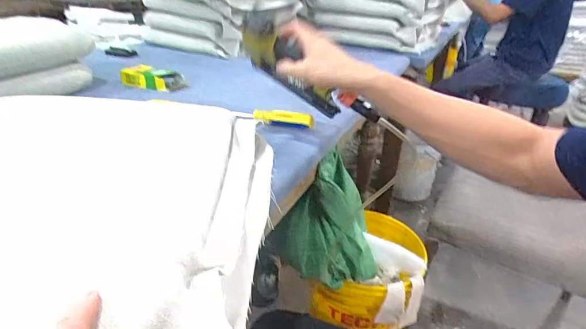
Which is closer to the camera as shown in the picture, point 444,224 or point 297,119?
point 297,119

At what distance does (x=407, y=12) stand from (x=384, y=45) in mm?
145

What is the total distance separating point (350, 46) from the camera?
4.855 feet

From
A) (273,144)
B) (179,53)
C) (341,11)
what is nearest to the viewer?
(273,144)

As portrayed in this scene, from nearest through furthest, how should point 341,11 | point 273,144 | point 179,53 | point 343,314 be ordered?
point 273,144 → point 343,314 → point 179,53 → point 341,11

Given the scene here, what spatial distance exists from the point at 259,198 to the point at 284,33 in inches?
10.79

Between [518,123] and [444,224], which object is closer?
[518,123]

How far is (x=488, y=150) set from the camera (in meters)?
0.44

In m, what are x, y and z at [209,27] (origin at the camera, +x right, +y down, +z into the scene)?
(-0.277, -0.456, 1.193)

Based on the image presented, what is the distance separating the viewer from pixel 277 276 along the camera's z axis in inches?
50.65

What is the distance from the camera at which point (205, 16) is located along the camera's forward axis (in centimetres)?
119.1

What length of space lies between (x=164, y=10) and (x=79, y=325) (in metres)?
1.33

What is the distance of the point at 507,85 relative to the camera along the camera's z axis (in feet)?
6.48

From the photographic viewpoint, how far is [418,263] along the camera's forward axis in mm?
868

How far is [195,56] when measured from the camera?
1.25m

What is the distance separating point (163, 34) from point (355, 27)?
76.2 cm

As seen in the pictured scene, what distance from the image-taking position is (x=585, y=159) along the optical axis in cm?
34.8

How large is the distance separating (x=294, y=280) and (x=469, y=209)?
0.56 metres

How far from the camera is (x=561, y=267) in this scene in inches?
34.20

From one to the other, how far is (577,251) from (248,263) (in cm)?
87.7

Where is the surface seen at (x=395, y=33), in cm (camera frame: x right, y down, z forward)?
(40.5, -51.9, 141.2)

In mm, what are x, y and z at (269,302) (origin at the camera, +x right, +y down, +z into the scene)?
(-81, 480, 1240)

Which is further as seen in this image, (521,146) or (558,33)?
(558,33)
